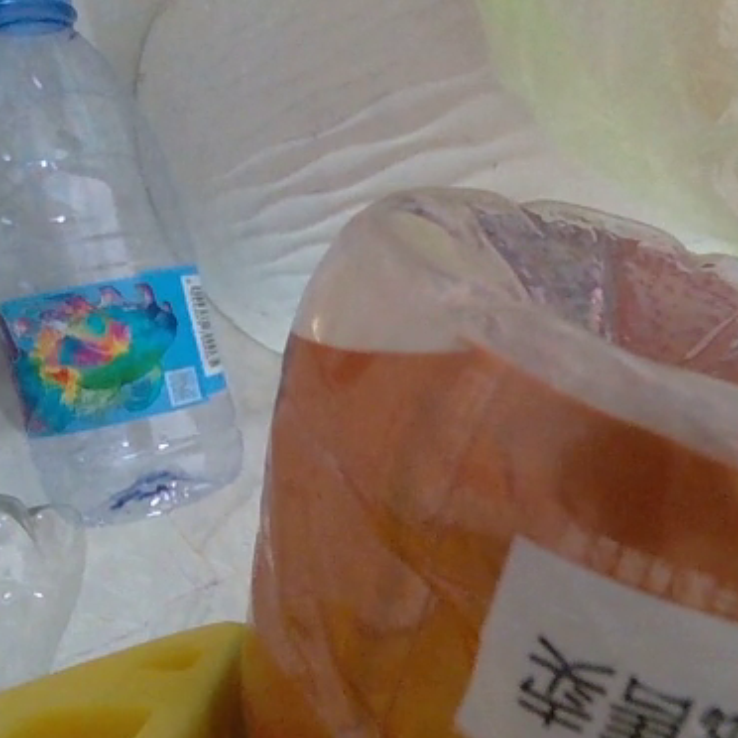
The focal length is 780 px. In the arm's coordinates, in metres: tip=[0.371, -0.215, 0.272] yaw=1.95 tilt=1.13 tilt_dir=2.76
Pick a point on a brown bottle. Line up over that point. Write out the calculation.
Brown bottle: at (598, 536)
Going straight down, the gripper lands: left of the picture
Gap right in the picture ≈ -0.037 m, after correcting for the viewing angle (in raw pixels, the point is right of the landing spot)
Gap up in the picture ≈ 0.012 m
Picture right, in the arm's axes = (cos(yaw), sin(yaw)) = (cos(1.95), sin(1.95)) = (-0.370, 0.929)
Picture up, in the arm's axes = (-sin(yaw), cos(yaw)) = (-0.929, -0.370)
Move = gap right · picture right + gap up · picture up = -0.037 · (-0.370, 0.929) + 0.012 · (-0.929, -0.370) = (0.003, -0.039) m
New position = tip + move = (0.371, -0.215) + (0.003, -0.039) = (0.374, -0.254) m
Length of the move = √(0.003² + (-0.039)²) = 0.039 m
Lined up to begin with (within 0.02 m)? 0.039 ≥ 0.02, so no
